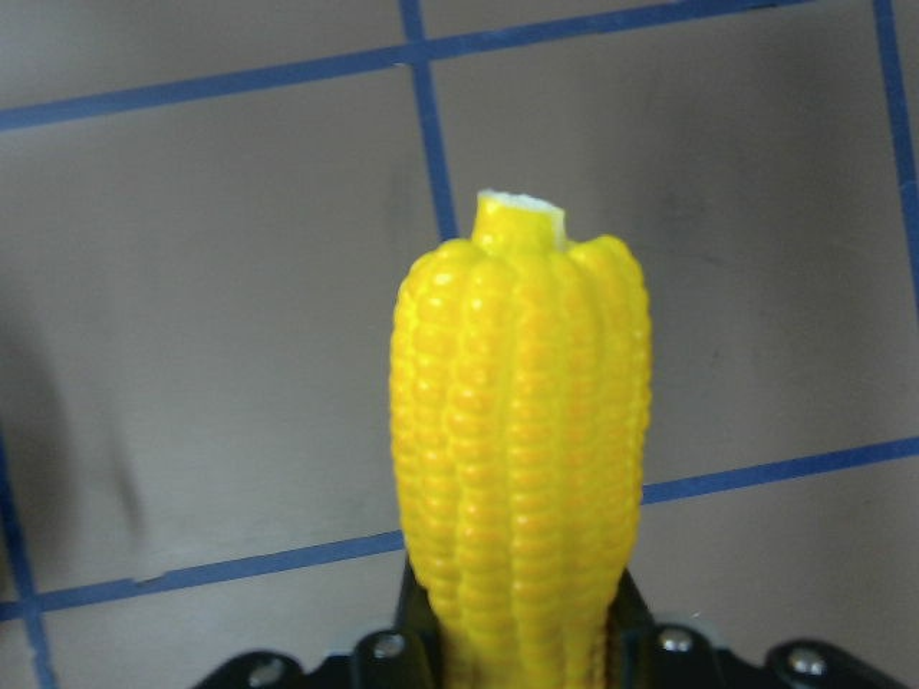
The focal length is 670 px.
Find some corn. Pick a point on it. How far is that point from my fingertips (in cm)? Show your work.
Where the fingertips would meet: pixel (512, 586), depth ~ 16.0 cm
Corn: pixel (521, 350), depth ~ 10.9 cm
Ahead = object depth - fingertip depth = 10.9 - 16.0 = -5.1 cm
Right of the fingertips ~ -0.2 cm
Down from the fingertips ~ -5.7 cm
Total distance = sqrt(ahead**2 + right**2 + down**2) = sqrt((-5.1)**2 + (-0.2)**2 + (-5.7)**2) = 7.7 cm
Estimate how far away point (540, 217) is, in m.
0.12
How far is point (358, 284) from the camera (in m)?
0.34
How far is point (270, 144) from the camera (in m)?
0.33
